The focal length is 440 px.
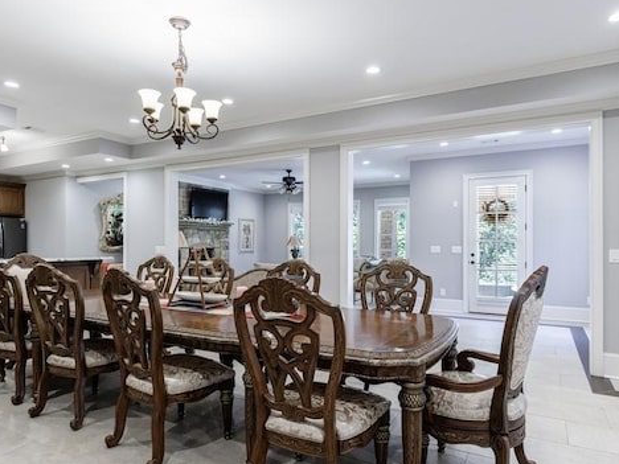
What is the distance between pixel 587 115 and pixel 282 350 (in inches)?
145

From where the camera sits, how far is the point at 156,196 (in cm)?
660

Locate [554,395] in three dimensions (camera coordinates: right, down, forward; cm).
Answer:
(191, 128, 334)

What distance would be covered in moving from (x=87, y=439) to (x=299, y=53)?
3093mm

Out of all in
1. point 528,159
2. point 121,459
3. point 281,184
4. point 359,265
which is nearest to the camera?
point 121,459

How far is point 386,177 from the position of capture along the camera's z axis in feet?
31.7

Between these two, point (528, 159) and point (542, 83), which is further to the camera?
point (528, 159)

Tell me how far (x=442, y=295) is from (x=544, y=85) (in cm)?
431

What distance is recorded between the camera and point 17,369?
10.2 feet

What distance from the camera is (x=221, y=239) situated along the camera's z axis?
10.6 metres

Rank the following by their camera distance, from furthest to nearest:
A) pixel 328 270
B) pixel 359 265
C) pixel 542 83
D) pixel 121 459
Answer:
pixel 359 265 → pixel 328 270 → pixel 542 83 → pixel 121 459

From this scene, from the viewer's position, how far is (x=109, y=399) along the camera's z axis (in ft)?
10.7

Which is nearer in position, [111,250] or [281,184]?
[111,250]

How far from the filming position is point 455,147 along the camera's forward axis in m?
6.94

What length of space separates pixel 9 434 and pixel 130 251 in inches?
173

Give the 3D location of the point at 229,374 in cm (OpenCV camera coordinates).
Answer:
(-47, 85, 256)

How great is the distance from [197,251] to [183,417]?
114cm

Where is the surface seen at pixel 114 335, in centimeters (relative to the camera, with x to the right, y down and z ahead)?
(-108, 57, 239)

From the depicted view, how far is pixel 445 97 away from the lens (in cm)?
419

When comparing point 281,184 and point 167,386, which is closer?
point 167,386

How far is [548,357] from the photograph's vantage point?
448 centimetres

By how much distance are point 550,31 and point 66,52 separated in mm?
3635

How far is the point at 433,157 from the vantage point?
7457 millimetres
